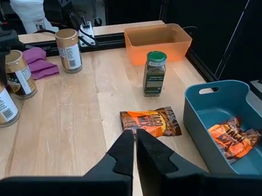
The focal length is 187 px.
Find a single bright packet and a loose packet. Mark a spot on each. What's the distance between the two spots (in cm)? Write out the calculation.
Single bright packet: at (232, 141), depth ≈ 36.0 cm
Loose packet: at (152, 122), depth ≈ 40.3 cm
Difference across the image ≈ 15.3 cm
Depth difference = 40.3 − 36.0 = 4.3 cm
Straight-line distance = √(difference across the image² + depth difference²) = √(15.3² + 4.3²) = 15.9 cm
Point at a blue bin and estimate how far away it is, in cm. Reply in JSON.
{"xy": [201, 124], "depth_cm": 32.3}
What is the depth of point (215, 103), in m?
0.42
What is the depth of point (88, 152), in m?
0.37
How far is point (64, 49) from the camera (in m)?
0.50
